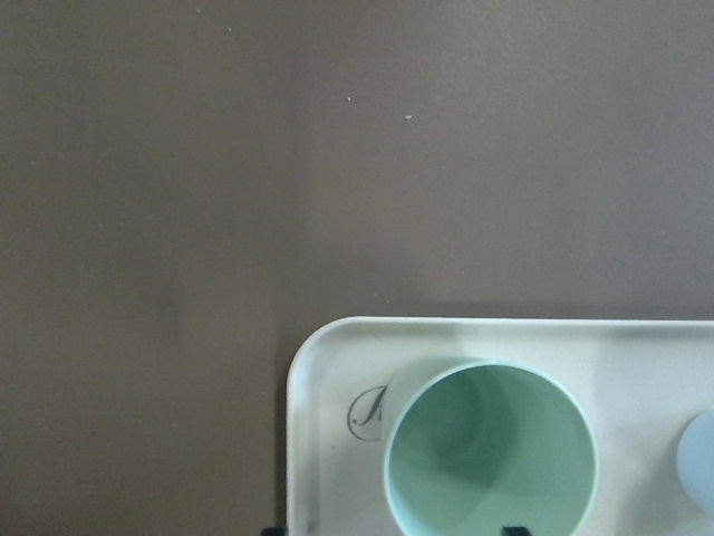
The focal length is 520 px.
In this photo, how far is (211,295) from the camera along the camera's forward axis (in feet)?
0.834

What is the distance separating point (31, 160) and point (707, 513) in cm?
38.8

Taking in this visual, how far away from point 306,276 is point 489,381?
10.4 cm

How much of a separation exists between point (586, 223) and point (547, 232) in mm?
22

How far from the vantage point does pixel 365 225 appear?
10.30 inches

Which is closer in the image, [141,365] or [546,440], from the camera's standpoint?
[546,440]

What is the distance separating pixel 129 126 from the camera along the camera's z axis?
9.92 inches

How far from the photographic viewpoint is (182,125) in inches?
10.01

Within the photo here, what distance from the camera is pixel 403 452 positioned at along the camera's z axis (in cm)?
25.7

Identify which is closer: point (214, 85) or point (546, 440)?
point (546, 440)

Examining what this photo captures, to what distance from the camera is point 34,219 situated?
0.247 m

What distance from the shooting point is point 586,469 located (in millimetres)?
210

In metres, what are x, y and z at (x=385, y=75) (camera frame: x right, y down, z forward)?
(0.014, -0.099, 0.263)

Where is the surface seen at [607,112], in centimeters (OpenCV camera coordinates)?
(13.2, -8.4, 27.4)

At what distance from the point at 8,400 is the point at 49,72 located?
0.158m

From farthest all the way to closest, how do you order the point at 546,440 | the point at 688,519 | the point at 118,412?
the point at 688,519, the point at 118,412, the point at 546,440

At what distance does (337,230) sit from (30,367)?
0.526ft

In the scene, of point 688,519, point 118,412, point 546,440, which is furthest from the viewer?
point 688,519

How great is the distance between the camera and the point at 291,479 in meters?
0.251

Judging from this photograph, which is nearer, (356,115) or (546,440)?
(546,440)

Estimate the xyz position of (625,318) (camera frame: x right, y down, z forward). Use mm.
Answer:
(141, 25, 273)

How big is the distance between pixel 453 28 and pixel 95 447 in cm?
27.3

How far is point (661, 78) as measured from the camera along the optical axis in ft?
0.908
